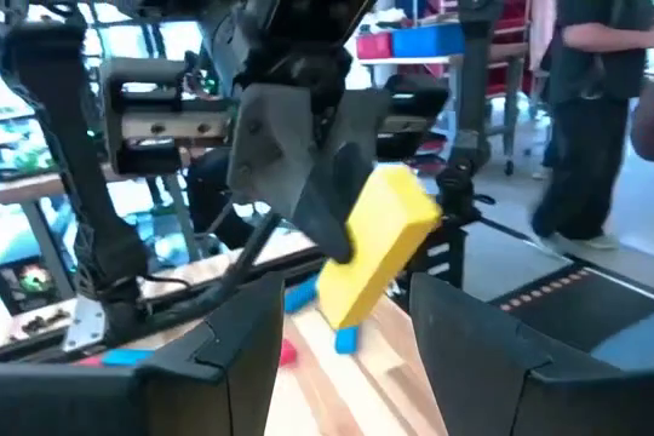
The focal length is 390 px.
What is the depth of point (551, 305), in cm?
161.5
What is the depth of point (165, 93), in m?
0.171
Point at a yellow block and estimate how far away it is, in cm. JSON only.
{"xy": [395, 216], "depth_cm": 12.7}
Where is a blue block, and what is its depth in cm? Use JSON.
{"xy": [346, 340], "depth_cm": 48.9}
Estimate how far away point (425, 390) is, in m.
0.418
